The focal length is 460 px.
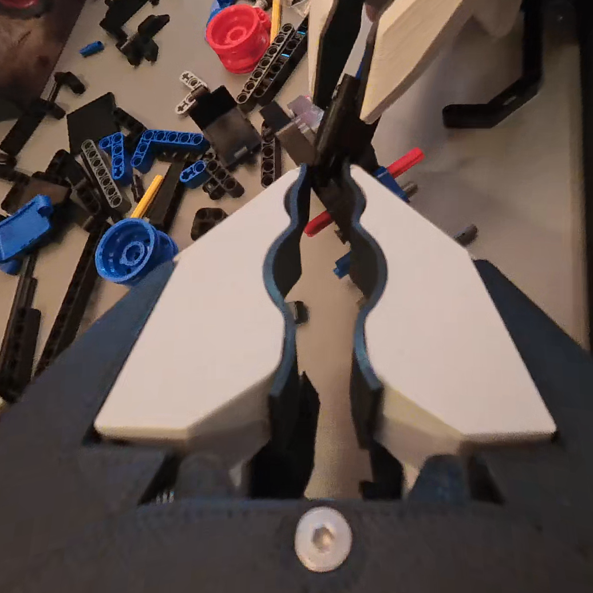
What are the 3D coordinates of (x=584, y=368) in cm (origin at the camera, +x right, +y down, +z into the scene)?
(4.6, 1.1, 7.3)

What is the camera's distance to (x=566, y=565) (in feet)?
0.167

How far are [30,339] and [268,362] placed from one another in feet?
0.665

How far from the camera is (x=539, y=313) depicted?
3.20 inches

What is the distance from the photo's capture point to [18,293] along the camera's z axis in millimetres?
247

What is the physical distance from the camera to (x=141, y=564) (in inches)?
2.12

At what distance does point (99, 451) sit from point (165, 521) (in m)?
0.017

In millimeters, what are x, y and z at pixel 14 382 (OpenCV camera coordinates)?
(-129, 36, 233)

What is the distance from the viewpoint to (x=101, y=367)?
0.078 meters

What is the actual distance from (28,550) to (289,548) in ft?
0.097

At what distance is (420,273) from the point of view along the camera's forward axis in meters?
0.090

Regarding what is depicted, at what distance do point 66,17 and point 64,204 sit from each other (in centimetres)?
15.4

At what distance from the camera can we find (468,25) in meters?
0.202

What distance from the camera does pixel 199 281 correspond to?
0.301ft

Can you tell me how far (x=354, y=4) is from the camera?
0.127 metres

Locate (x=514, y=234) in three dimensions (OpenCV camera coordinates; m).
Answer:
(0.086, -0.025, 0.173)
